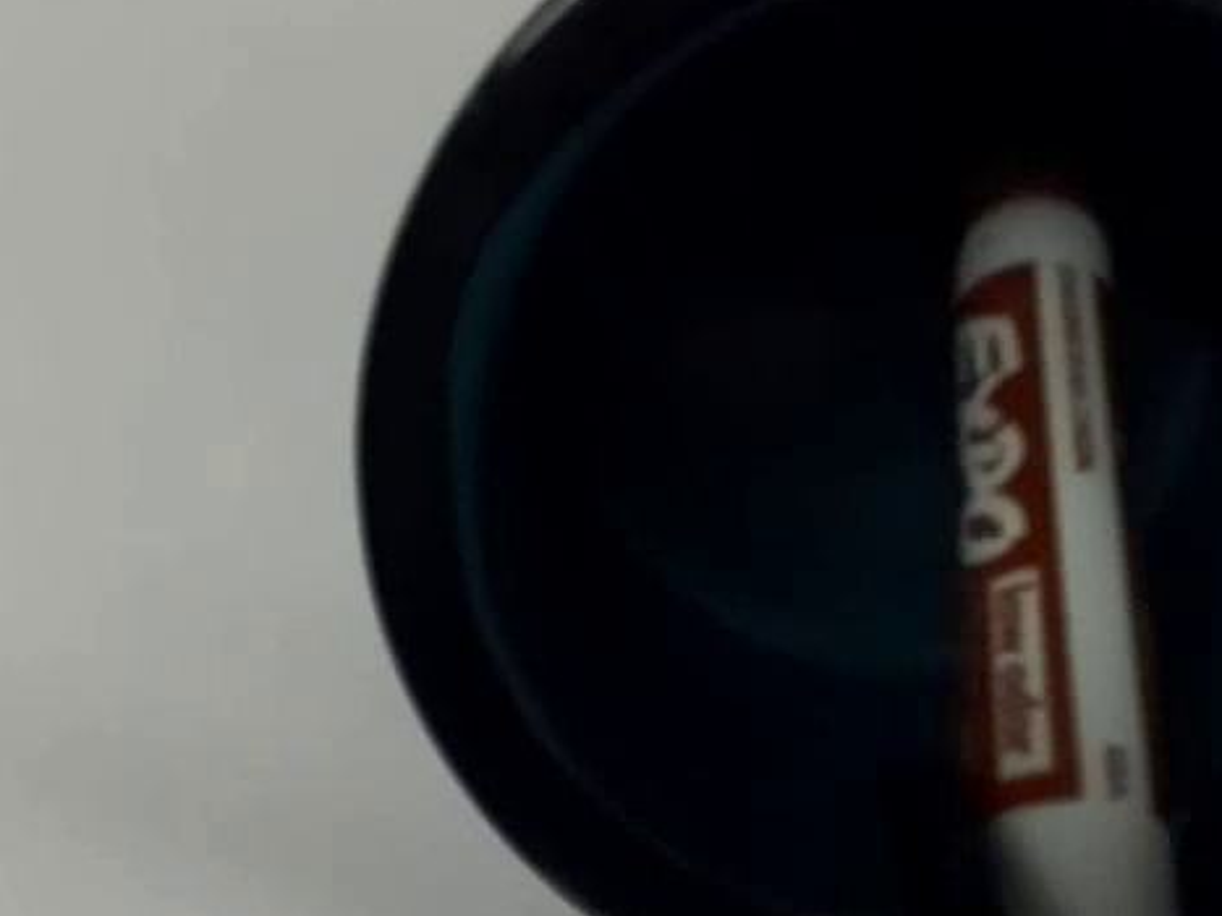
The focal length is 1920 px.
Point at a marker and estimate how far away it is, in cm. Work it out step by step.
Pixel: (1055, 569)
Opposite edges: (965, 643), (1139, 623)
Span in pixels = sqrt((1139 - 965)^2 + (643 - 623)^2) = 175 px
Physical span: about 1.5 cm
Distance = focal length * physical span / span in pixels = 1920 * 1.5 / 175 = 16.5 cm
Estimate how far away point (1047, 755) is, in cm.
16.4
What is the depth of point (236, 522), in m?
0.252
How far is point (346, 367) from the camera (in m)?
0.246
